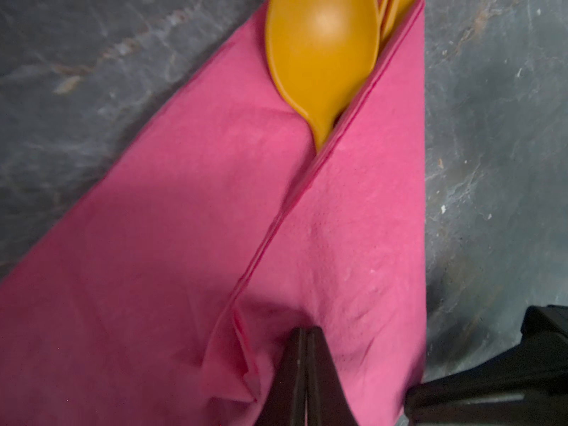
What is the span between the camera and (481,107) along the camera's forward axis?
0.439ft

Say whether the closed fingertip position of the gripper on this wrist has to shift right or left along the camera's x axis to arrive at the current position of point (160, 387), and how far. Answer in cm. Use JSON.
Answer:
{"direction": "left", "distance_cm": 4.5}

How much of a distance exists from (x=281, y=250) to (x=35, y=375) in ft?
0.223

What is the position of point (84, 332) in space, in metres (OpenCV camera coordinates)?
(-0.052, 0.029, 0.069)

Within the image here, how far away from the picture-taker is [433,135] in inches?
4.72

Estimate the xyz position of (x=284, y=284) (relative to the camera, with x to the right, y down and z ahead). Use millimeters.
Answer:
(1, 24, 88)

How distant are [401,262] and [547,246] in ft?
0.687

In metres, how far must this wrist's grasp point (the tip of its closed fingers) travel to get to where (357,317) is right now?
0.024

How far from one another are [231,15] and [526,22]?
0.205 m

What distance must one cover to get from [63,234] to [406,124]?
11.9 cm

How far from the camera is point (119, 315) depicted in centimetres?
7.1

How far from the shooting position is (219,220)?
7.8 cm

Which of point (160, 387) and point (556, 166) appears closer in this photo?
point (160, 387)

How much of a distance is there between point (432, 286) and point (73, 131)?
0.549 feet

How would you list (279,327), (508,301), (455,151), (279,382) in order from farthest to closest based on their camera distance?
(508,301) > (455,151) > (279,327) > (279,382)

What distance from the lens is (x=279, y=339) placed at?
89 mm

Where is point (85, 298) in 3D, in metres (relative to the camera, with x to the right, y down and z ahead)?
(-0.051, 0.021, 0.068)

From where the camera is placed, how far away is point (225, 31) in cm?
7.7

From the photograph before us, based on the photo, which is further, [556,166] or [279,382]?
[556,166]

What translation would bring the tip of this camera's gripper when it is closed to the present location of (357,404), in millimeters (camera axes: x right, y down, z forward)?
(24, 29, 7)

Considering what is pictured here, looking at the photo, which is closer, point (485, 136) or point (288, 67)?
point (288, 67)

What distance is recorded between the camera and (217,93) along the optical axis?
7.4cm

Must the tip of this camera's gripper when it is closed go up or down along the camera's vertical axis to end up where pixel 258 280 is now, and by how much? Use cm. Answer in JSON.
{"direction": "up", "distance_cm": 2.7}

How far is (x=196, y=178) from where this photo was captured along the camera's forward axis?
0.074 meters

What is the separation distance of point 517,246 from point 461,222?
0.082 m

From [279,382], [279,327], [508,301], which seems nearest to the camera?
[279,382]

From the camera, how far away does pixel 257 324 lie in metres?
0.086
